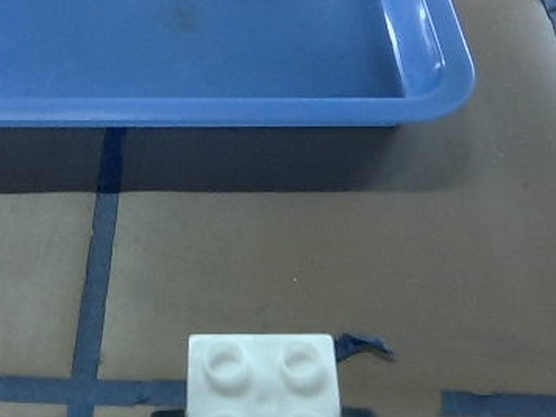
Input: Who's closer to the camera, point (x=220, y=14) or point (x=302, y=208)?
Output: Point (x=302, y=208).
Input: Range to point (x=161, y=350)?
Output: Approx. 0.281 metres.
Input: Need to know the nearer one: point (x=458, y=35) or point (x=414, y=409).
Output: Point (x=414, y=409).
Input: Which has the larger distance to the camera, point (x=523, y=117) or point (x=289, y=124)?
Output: Point (x=523, y=117).
